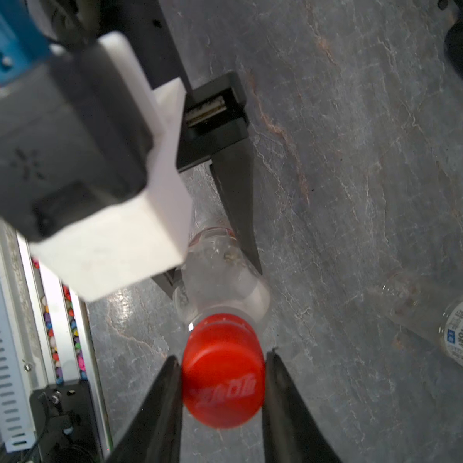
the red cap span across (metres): 0.027
